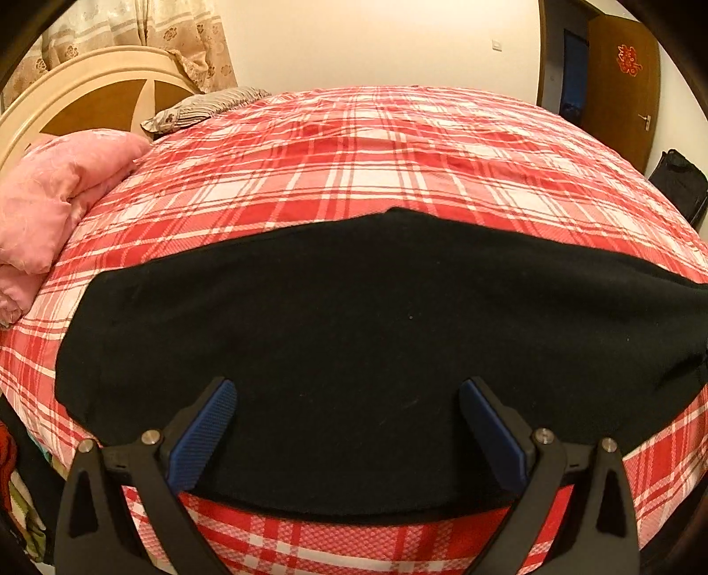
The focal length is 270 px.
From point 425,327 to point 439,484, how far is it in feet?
0.226

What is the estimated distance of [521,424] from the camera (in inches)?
2.57

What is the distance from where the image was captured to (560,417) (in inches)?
3.24

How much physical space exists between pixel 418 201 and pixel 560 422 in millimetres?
178

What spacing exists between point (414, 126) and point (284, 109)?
1.354 ft

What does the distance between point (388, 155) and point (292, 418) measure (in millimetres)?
276

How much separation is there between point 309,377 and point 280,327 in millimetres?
29

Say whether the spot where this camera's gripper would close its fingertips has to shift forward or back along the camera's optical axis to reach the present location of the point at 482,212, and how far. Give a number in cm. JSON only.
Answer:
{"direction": "forward", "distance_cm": 5.9}

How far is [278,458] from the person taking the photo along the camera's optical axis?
91 mm

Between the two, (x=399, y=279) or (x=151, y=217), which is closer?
(x=399, y=279)

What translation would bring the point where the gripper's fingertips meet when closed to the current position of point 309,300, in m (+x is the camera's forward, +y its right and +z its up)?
(0.002, -0.017, 0.036)

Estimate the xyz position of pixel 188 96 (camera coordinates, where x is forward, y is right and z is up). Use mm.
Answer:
(842, -750, 978)

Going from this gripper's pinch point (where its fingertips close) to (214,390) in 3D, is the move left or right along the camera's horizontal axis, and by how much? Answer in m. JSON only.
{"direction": "left", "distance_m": 0.050}

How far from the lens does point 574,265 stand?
0.132 metres

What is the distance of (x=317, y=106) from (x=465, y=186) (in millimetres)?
530

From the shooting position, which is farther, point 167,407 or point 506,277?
point 506,277

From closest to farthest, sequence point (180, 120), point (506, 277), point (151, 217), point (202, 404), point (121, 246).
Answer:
1. point (202, 404)
2. point (506, 277)
3. point (121, 246)
4. point (151, 217)
5. point (180, 120)

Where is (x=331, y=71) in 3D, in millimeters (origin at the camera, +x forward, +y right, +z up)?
(1282, -92, 1496)

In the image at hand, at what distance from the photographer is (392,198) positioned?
201 mm

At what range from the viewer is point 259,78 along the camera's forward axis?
122.3 centimetres

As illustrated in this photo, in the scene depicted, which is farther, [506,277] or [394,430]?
[506,277]

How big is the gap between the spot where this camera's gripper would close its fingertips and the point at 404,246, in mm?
73

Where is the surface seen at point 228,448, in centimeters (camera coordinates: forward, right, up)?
(9.2, -4.8, -6.0)

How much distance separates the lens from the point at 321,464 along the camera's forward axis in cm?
8.9

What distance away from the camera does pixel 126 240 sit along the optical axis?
0.697 feet

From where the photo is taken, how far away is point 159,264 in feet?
0.497

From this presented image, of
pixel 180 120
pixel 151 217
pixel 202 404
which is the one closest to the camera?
pixel 202 404
